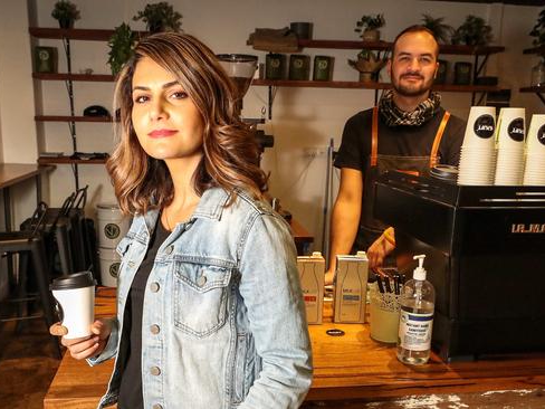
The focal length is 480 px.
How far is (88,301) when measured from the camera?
2.93 ft

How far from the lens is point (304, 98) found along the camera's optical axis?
15.0 feet

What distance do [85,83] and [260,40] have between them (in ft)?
5.41

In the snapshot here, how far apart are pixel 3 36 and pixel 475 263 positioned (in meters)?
4.29

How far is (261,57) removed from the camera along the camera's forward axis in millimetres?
4448

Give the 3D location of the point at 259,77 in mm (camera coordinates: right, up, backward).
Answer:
(-116, 1133, -4291)

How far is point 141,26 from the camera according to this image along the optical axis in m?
4.27

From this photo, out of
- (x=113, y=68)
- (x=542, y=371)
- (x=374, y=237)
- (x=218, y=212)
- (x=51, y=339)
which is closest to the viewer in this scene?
(x=218, y=212)

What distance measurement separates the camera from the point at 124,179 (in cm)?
106

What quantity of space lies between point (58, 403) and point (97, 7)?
4015 mm

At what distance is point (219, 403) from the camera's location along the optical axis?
0.85m

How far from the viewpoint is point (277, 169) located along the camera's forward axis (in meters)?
4.67

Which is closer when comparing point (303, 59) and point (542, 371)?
point (542, 371)

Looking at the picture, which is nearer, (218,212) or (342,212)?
(218,212)

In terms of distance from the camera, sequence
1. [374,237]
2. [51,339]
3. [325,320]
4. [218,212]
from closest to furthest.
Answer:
[218,212]
[325,320]
[374,237]
[51,339]

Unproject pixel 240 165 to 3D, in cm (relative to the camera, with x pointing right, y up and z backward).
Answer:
(-6, 7, -90)

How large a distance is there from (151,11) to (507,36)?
3.35 m

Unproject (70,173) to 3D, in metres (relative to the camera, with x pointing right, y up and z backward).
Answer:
(-1.91, 0.29, -4.51)

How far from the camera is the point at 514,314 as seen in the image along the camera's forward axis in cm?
112

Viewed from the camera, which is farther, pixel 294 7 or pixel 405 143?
pixel 294 7

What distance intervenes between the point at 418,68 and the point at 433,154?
1.24 feet

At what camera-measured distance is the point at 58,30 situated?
401 centimetres

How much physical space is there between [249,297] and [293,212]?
13.1ft
